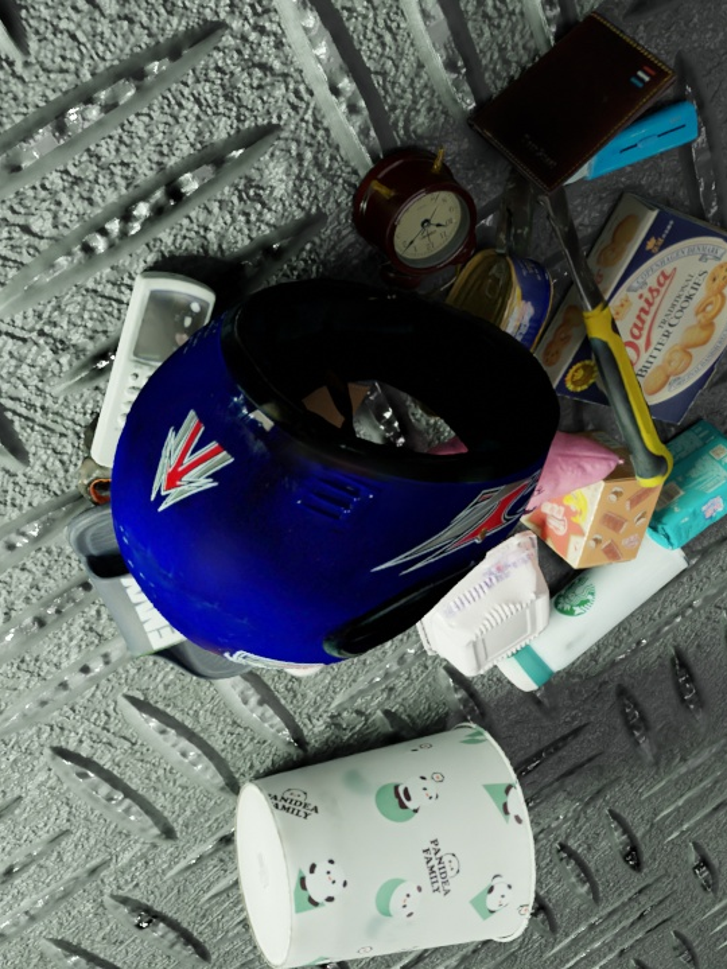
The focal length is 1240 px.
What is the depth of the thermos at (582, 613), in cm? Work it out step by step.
Edge pixels: (506, 677), (662, 547)
Real span across the line of sight ≈ 21.5 cm
Apparent span = √((662 - 506)² + (677 - 547)²) = 203 px
Distance = focal length · real span / apparent span = 1240 · 21.5 / 203 = 131.3 cm
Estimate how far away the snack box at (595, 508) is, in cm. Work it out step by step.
Edge pixels: (545, 544), (665, 478)
Real span across the line of sight ≈ 12.9 cm
Apparent span = √((665 - 545)² + (544 - 478)²) = 137 px
Distance = focal length · real span / apparent span = 1240 · 12.9 / 137 = 116.8 cm
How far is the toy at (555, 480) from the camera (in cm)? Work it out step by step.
Edge pixels: (432, 453), (605, 446)
Real span across the line of sight ≈ 14.7 cm
Apparent span = √((605 - 432)² + (453 - 446)²) = 173 px
Distance = focal length · real span / apparent span = 1240 · 14.7 / 173 = 105.4 cm
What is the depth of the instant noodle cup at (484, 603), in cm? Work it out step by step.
Edge pixels: (425, 649), (537, 538)
Real span across the line of sight ≈ 15.3 cm
Apparent span = √((537 - 425)² + (649 - 538)²) = 158 px
Distance = focal length · real span / apparent span = 1240 · 15.3 / 158 = 120.1 cm
